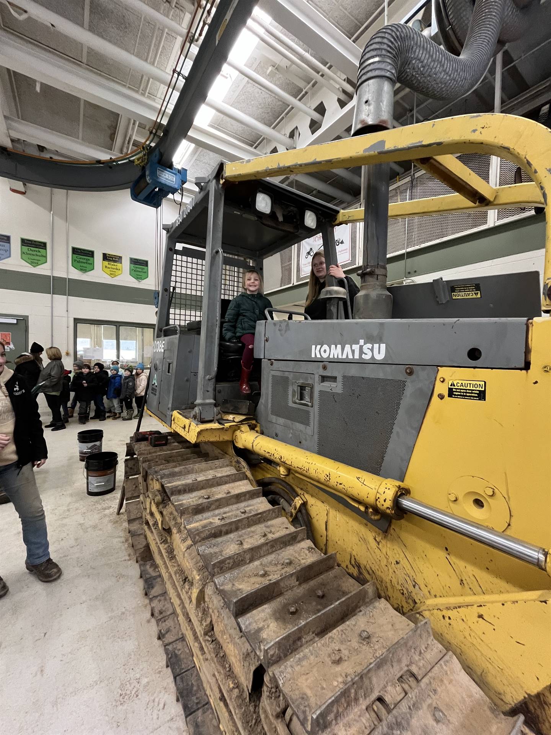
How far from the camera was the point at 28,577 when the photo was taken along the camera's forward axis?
8.95 feet

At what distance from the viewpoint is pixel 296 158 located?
1.69 metres

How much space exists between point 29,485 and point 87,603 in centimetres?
103

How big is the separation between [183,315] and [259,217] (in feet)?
5.60

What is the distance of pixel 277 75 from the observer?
554 centimetres

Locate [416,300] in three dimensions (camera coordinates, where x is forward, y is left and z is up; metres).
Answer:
(2.15, -0.91, 0.44)

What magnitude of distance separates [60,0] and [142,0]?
1196 mm

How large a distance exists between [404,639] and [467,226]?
6.06 m

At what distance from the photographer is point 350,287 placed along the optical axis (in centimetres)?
300

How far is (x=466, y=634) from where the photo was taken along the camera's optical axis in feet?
3.84

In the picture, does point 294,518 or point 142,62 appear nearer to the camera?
point 294,518

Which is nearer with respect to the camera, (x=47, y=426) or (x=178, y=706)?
(x=178, y=706)

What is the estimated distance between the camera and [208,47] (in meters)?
4.10

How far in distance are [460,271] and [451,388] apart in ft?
17.1

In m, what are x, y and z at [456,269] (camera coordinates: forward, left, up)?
(5.61, -3.06, 1.66)

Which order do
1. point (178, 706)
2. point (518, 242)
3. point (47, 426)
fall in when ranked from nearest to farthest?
point (178, 706) → point (518, 242) → point (47, 426)

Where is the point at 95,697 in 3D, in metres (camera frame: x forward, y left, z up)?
(1.74, 0.94, -1.73)

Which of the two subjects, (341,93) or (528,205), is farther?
(341,93)

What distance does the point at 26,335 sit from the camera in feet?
29.7

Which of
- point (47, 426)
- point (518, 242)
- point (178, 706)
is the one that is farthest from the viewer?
point (47, 426)

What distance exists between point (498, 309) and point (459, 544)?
1287mm

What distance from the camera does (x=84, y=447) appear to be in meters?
4.98

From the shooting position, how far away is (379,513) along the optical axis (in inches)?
59.0
